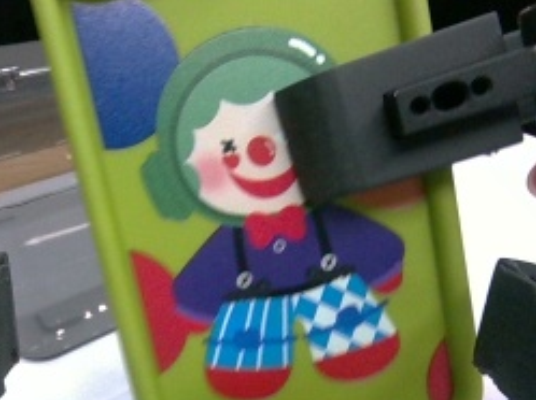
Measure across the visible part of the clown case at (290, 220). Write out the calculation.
Actual size ≈ 6.6 cm
Opposite edges: (100, 249), (452, 196)
Apparent size = √((452 − 100)² + (249 − 196)²) = 356 px
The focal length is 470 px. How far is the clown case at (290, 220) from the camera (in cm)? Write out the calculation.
Distance from the camera = focal length × actual size / apparent size = 470 × 6.6 / 356 = 8.7 cm
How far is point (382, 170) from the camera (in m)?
0.078
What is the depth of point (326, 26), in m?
0.087
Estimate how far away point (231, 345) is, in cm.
9.1
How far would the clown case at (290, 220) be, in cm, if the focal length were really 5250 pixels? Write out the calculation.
Distance from the camera = focal length × actual size / apparent size = 5250 × 6.6 / 356 = 97.3 cm
